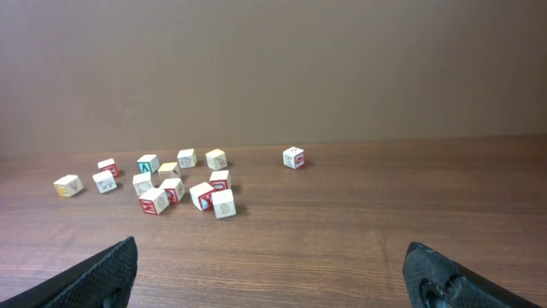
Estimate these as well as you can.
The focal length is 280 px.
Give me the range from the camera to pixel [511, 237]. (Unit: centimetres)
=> around 32.8cm
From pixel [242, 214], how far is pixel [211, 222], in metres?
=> around 0.047m
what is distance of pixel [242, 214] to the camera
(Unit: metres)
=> around 0.423m
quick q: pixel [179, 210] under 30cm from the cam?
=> no
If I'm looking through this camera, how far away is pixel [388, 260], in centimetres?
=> around 31.7cm
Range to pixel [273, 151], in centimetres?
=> around 61.3cm
